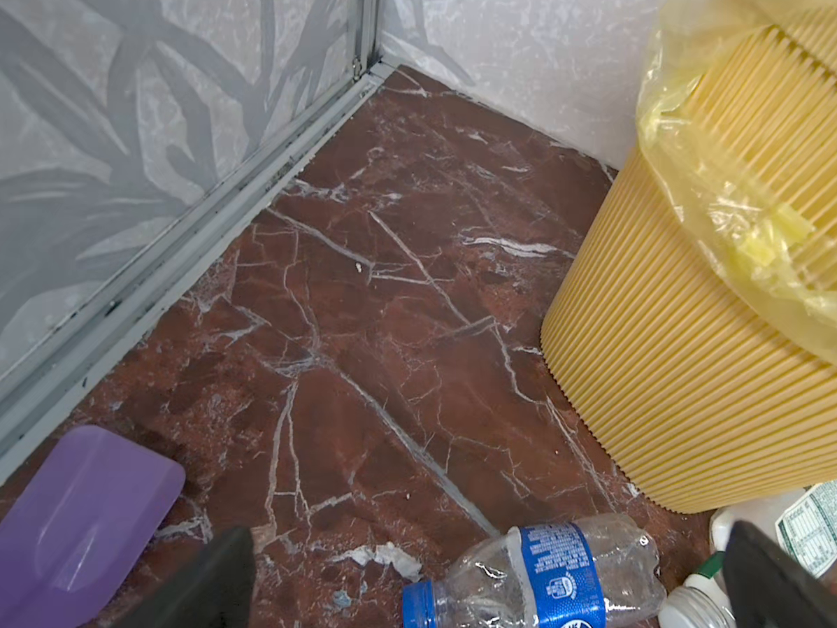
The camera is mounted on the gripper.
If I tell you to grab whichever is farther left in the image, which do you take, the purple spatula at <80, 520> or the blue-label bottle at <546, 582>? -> the purple spatula
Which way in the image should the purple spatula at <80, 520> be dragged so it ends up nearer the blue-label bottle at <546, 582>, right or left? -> right
